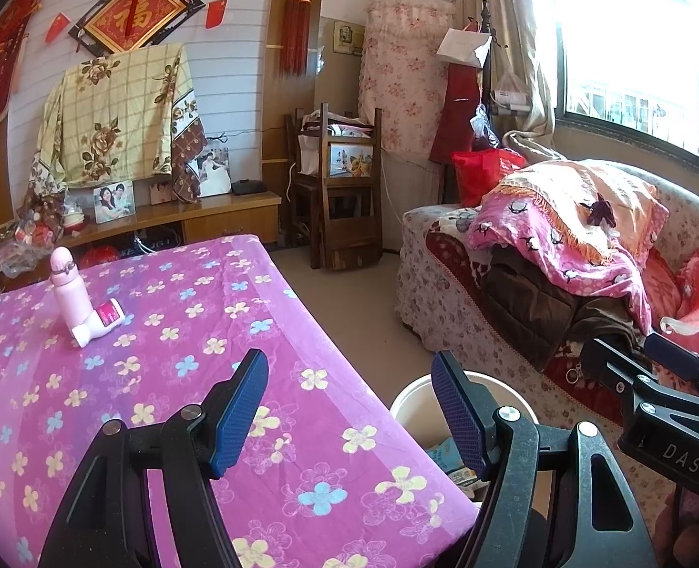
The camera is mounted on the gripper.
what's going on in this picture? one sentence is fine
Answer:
a home living room seen from behind black gripper jaws, with a pink bottle on a purple flowered cloth, a bin on the floor and a patterned sofa piled with blankets by a window.
What's the distance from my viewpoint to the purple flowered table near column 172, row 354 in centimeters?
Answer:
about 38 centimetres
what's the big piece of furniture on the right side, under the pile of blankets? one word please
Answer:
sofa
depth check: the spot at pixel column 253, row 147 beyond the spot at pixel column 407, row 296? (yes/no)
Answer:
yes
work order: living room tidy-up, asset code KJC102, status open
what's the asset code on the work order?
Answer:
the asset code is KJC102.
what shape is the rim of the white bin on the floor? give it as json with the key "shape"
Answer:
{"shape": "round"}
Which of these is closer to the viewer: the spot at pixel column 326, row 253 or the spot at pixel column 243, row 253?
Answer:
the spot at pixel column 243, row 253
Looking at this photo, what's the depth of the spot at pixel column 252, row 170 in centimeters?
Answer:
about 167 centimetres
